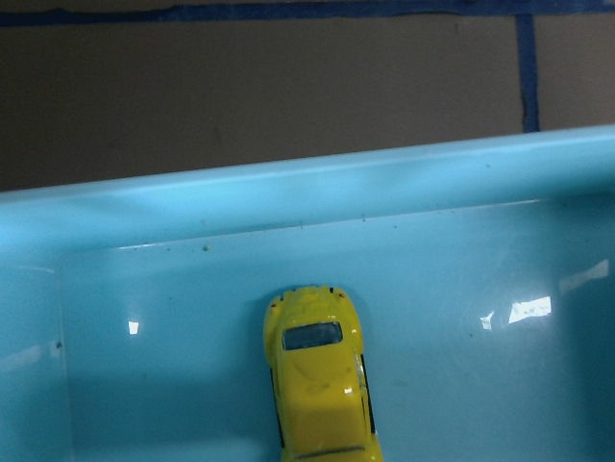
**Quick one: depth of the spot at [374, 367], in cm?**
22.9 centimetres

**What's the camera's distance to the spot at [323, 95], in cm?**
24.3 centimetres

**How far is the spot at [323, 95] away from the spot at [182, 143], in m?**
0.081 metres

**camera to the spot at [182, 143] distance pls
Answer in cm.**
24.0 centimetres

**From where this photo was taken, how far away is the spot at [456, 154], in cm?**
13.5 centimetres

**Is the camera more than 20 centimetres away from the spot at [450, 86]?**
yes

